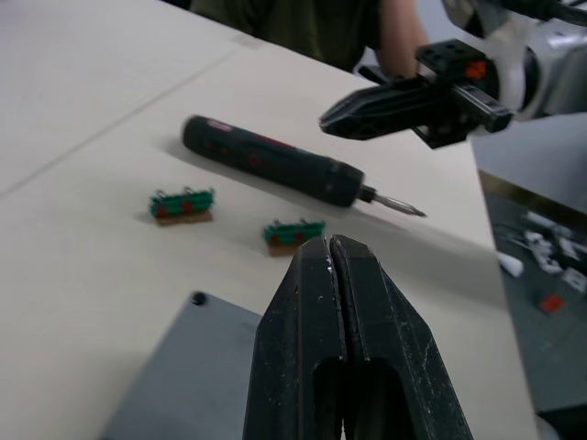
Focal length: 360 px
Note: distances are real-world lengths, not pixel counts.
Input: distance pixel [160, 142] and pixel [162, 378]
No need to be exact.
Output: About 0.26m, straight-line.
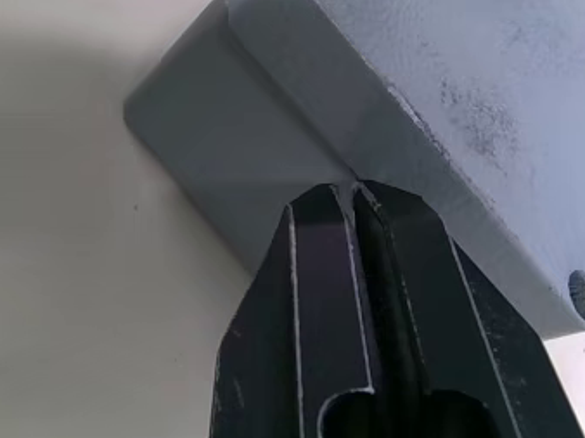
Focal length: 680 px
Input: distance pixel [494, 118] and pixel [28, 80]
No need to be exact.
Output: About 0.08m, straight-line.
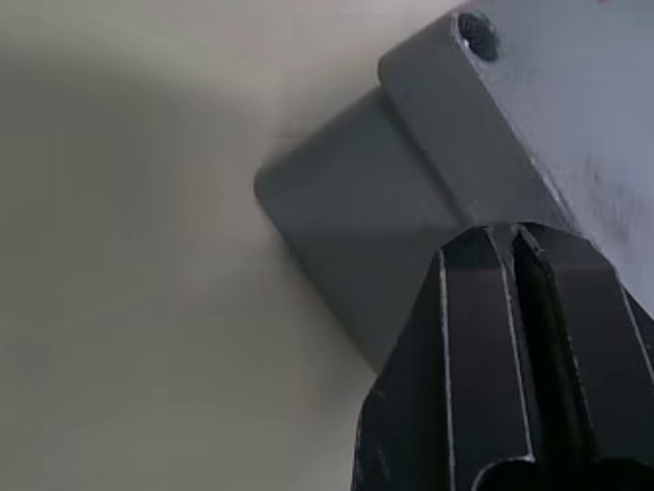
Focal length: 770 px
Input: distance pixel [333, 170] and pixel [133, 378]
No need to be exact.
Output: About 0.04m, straight-line.
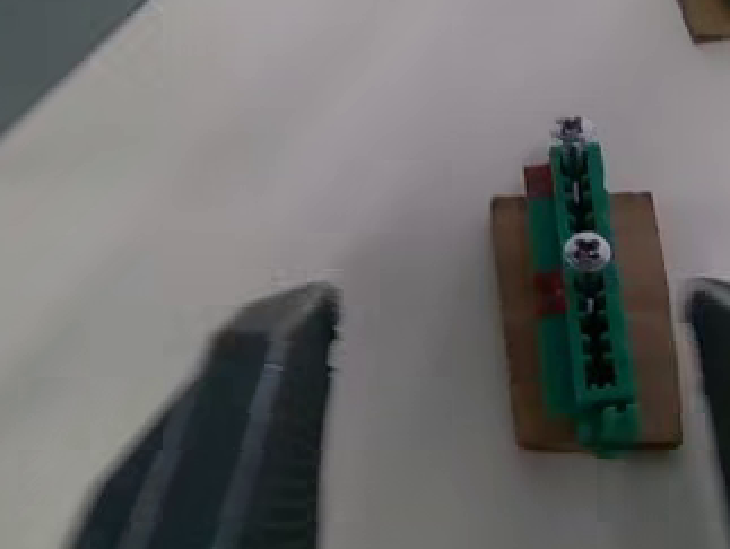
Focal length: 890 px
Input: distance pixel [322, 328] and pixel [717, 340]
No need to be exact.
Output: About 0.04m, straight-line.
